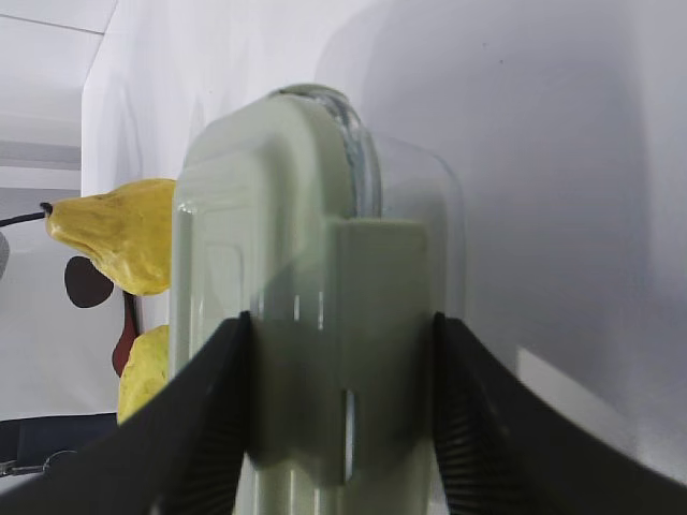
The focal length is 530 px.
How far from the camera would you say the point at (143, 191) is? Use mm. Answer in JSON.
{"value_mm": 313}
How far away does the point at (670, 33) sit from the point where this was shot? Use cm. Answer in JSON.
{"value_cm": 10.5}
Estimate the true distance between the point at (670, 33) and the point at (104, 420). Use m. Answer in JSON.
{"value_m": 0.476}
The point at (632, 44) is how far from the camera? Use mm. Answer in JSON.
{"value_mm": 111}
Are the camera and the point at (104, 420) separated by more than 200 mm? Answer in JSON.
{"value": true}
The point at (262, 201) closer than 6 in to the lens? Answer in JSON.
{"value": true}
